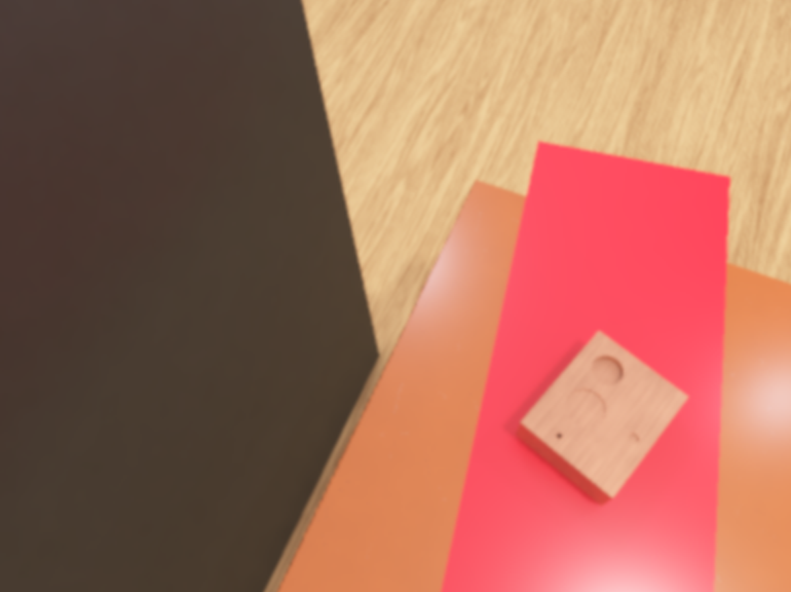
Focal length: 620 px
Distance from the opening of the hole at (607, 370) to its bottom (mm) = 11
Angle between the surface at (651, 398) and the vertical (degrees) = 90
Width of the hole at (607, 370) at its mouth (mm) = 38
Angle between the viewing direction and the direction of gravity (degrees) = 28
